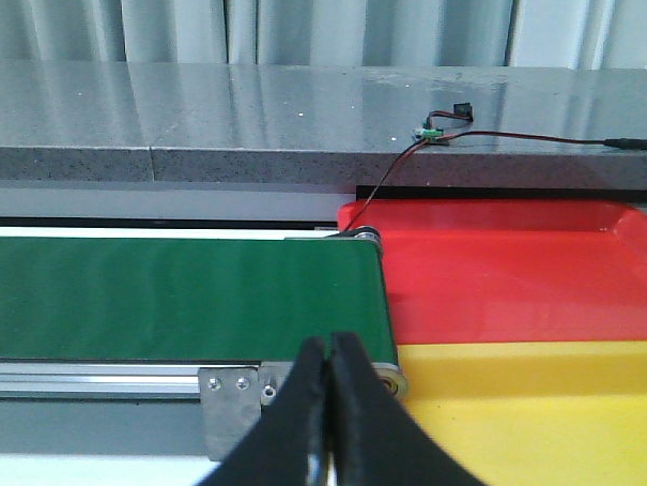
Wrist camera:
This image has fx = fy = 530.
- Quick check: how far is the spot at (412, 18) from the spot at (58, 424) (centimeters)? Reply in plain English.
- Somewhere around 101.8 cm.
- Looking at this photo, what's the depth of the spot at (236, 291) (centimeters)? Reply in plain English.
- The depth is 35.7 cm.
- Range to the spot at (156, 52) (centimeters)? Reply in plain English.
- Roughly 114.2 cm.
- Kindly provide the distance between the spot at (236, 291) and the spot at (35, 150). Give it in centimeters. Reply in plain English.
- approx 33.9 cm
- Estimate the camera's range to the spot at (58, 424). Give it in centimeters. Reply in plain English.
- The spot at (58, 424) sits about 34.5 cm away.
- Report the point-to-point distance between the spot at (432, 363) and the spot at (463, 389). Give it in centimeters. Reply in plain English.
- ~2.8 cm
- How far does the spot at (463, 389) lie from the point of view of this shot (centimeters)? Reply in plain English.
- About 36.0 cm from the camera.
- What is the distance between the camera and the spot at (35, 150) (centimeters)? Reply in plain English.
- Roughly 55.5 cm from the viewpoint.
